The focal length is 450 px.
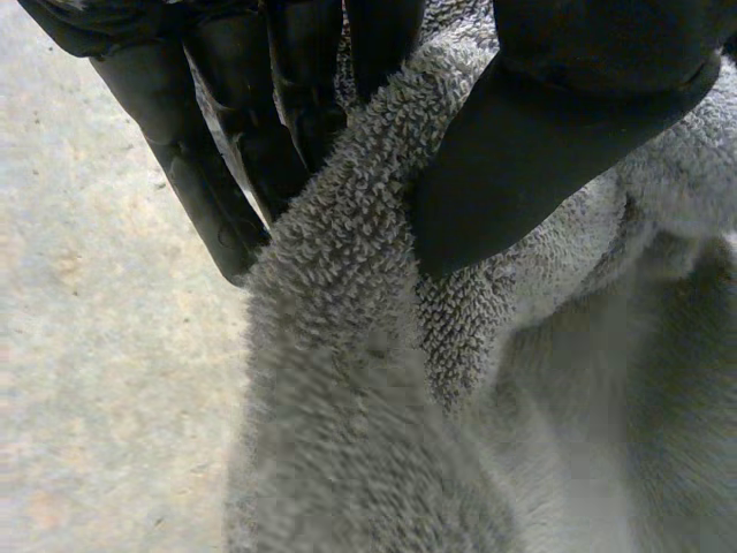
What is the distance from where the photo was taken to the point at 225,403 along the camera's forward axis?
55.0cm

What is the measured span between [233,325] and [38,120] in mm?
325

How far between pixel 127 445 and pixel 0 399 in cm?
13.5

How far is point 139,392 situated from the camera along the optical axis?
520 millimetres

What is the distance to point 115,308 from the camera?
20.55 inches

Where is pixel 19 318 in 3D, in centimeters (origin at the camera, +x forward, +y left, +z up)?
(48.8, 38.2, -4.2)

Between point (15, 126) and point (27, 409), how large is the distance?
31.7 cm

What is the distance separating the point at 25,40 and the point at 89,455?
1.580 ft

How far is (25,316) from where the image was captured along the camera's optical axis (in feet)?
1.611

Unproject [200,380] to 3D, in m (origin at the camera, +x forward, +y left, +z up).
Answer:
(0.544, 0.203, -0.121)

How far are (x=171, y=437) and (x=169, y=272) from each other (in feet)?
0.638

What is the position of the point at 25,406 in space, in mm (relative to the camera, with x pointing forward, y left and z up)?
(481, 369, -135)

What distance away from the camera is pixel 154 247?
545 millimetres

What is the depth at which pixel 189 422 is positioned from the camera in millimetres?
534

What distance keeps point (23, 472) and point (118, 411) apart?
0.336ft

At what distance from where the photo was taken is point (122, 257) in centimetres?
53.1

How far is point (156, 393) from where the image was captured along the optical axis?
52.6 centimetres

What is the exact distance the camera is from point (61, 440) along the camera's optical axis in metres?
0.488
